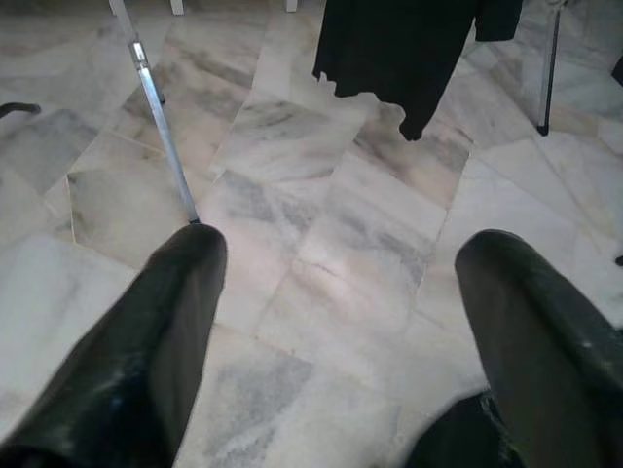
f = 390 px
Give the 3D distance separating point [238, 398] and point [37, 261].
19.0 in
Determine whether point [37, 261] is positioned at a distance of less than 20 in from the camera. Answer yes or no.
no
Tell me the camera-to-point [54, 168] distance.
34.4 in
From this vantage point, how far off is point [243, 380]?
27.1 in
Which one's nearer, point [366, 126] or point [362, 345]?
point [362, 345]
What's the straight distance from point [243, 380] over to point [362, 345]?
9.0 in
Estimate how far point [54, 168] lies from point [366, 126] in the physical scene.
30.0 in
